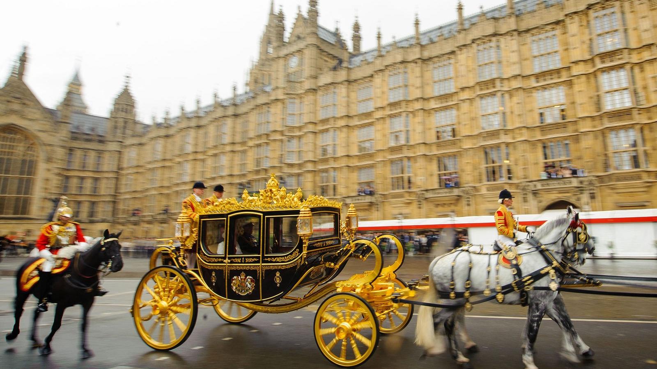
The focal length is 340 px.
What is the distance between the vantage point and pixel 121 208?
49.3m

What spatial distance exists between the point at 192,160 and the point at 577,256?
138ft

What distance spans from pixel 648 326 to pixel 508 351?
3.29 metres

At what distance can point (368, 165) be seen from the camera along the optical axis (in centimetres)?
2794

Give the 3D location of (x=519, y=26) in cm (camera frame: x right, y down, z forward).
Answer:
(1283, -1062, 2272)

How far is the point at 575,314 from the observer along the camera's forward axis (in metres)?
7.30

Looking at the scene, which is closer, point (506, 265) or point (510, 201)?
point (506, 265)

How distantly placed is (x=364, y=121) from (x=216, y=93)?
2110cm

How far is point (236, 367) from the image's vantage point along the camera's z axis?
4.71m

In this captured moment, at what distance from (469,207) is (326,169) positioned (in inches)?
488

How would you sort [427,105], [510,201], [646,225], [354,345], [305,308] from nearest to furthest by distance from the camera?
1. [354,345]
2. [510,201]
3. [305,308]
4. [646,225]
5. [427,105]

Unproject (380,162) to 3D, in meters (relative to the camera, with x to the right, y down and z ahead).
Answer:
(4.13, -1.72, 26.94)

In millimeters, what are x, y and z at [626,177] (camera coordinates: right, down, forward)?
(16076, -388, 18266)

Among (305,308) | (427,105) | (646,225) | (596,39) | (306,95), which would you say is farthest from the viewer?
(306,95)

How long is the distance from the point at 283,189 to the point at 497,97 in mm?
21469

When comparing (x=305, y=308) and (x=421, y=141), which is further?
(x=421, y=141)

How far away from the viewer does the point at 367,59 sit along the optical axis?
1262 inches

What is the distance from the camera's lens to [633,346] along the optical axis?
201 inches

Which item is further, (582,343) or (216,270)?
(216,270)

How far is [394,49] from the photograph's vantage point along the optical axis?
27375mm

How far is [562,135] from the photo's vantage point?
67.7ft

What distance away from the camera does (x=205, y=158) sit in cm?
4056

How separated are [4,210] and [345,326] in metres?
56.2
